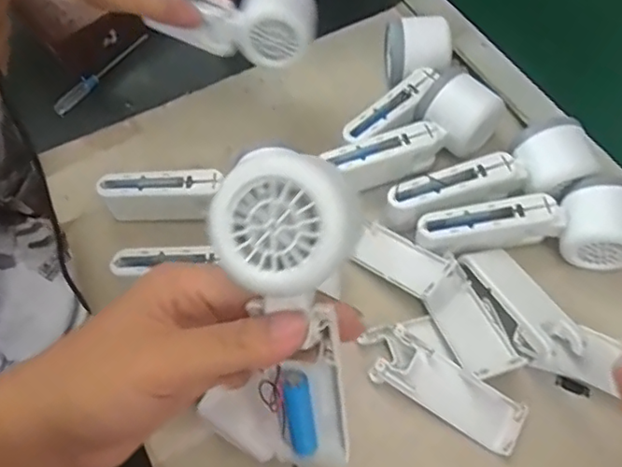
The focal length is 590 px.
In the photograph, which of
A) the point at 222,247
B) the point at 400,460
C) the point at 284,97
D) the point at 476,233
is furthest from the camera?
the point at 284,97

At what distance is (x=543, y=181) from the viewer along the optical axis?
47.0 centimetres

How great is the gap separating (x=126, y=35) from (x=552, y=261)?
45.8 cm

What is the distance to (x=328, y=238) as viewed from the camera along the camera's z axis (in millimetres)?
232

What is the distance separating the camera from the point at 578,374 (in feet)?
1.348

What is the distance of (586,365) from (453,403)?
9.5 cm

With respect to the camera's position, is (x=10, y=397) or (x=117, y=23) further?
(x=117, y=23)

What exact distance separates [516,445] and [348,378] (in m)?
0.120

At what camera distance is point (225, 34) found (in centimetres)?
48.6

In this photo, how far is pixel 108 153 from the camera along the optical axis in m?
0.547

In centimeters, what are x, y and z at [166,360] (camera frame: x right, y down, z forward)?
(-5.8, 5.0, 23.2)

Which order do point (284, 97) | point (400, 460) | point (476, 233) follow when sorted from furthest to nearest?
1. point (284, 97)
2. point (476, 233)
3. point (400, 460)

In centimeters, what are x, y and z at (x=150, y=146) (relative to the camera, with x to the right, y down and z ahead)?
(-15.2, -8.3, 55.9)

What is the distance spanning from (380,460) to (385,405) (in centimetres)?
3.7

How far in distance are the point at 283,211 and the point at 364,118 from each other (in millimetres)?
293

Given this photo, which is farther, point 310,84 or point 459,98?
point 310,84

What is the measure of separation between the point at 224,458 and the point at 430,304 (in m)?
0.186

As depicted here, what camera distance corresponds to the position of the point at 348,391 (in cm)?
41.4

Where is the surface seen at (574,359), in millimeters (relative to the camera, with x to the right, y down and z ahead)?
(183, 87, 413)

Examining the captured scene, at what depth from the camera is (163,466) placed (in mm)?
396

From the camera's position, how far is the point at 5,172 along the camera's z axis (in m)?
0.783

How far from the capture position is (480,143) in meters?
0.519
